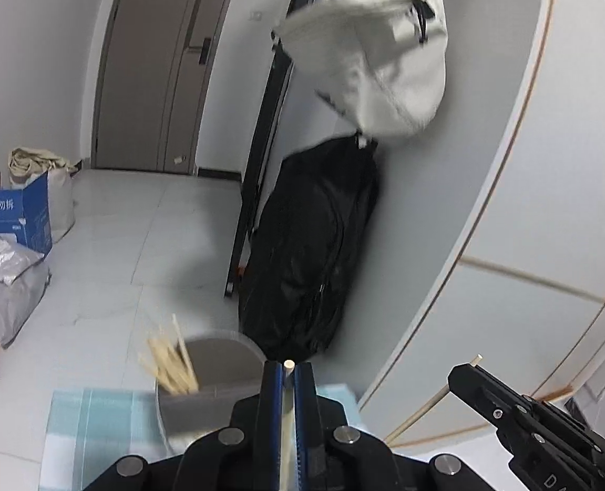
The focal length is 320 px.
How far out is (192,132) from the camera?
89.48 inches

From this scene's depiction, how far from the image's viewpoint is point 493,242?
1.275ft

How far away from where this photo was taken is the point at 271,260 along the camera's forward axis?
1.995 ft

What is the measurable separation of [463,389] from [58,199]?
5.263 ft

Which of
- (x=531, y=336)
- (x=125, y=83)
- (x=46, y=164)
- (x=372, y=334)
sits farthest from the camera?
(x=125, y=83)

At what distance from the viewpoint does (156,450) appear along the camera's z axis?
0.30m

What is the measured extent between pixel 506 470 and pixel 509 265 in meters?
0.96

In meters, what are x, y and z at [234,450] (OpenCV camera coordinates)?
(-0.016, 0.049, 0.066)

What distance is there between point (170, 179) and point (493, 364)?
231.5 centimetres

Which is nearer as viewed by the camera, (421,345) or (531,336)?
(421,345)

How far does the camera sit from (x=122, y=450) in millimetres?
286

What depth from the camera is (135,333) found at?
3.131 feet

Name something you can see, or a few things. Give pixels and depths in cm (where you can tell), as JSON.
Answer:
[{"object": "black backpack", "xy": [311, 251], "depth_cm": 49.8}, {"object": "door", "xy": [164, 52], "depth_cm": 188.9}, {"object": "grey divided utensil holder", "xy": [227, 354], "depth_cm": 28.5}, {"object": "blue box", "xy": [11, 212], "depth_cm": 85.6}, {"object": "pale wooden chopstick", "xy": [284, 439]}, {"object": "white bag", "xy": [369, 57], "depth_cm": 35.2}]

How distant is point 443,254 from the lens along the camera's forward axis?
15.19 inches

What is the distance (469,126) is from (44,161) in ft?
5.11

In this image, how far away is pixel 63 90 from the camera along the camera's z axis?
1.45 meters

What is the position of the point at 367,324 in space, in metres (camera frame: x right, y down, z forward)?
(0.112, 0.132, 0.532)

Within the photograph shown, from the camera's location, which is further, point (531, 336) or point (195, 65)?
point (195, 65)
